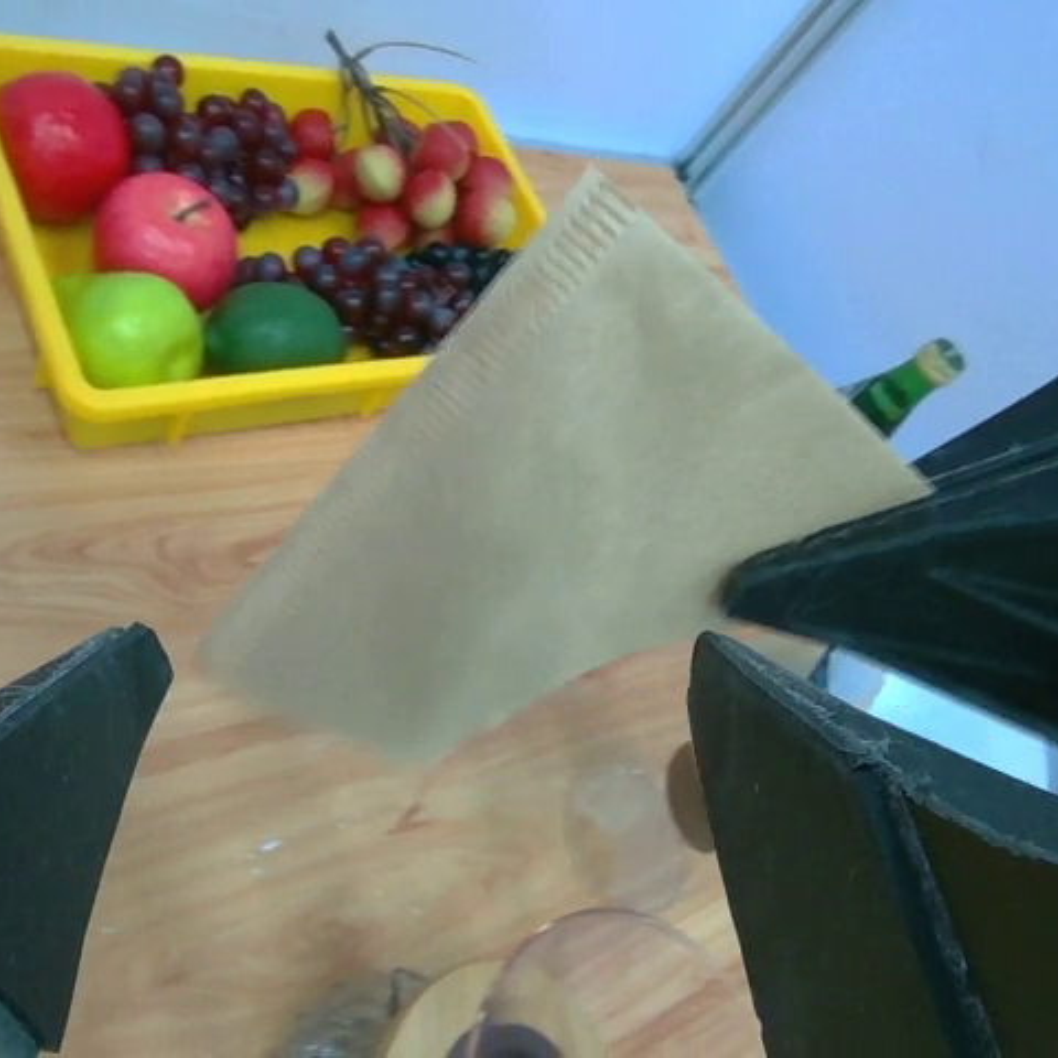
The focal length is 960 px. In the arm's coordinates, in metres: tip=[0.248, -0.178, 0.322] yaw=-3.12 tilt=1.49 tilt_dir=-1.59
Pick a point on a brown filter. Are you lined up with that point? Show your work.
Brown filter: pixel (616, 441)
Spot straight below the gripper: (67, 961)
Error right in the picture ~ 0.027 m
Error up in the picture ~ 0.035 m
Picture right, in the arm's axes = (cos(yaw), sin(yaw)) = (cos(-3.12), sin(-3.12)) = (-1.000, -0.022)
Picture up, in the arm's axes = (-sin(yaw), cos(yaw)) = (0.022, -1.000)
Move = error right * picture right + error up * picture up = 0.027 * (-1.000, -0.022) + 0.035 * (0.022, -1.000) = (-0.026, -0.036) m
New position = tip + move = (0.248, -0.178) + (-0.026, -0.036) = (0.222, -0.214) m
Distance to move = sqrt((-0.026)**2 + (-0.036)**2) = 0.044 m
Lined up (within 0.02 m)? 0.044 >= 0.02, so no
